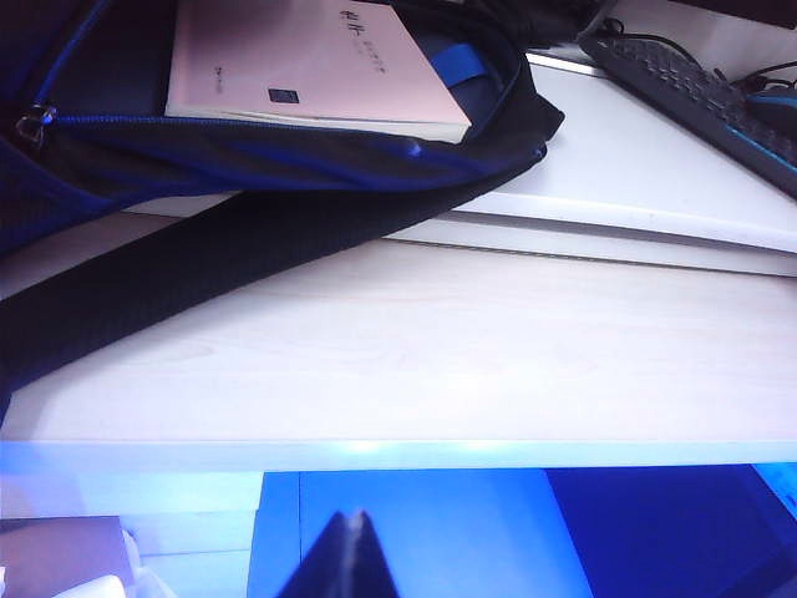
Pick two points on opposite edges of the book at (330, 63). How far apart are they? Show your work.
Actual span ≈ 15.7 cm
Opposite edges: (173, 50), (436, 73)
Span in pixels = sqrt((436 - 173)^2 + (73 - 50)^2) = 264 px
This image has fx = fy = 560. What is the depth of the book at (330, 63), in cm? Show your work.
Depth = focal length * actual span / span in pixels = 560 * 15.7 / 264 = 33.3 cm
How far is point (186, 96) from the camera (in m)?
0.283
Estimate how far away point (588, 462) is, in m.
0.310
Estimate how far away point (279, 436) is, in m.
0.260
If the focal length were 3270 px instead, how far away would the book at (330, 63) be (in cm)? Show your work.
Depth = focal length * actual span / span in pixels = 3270 * 15.7 / 264 = 194.5 cm
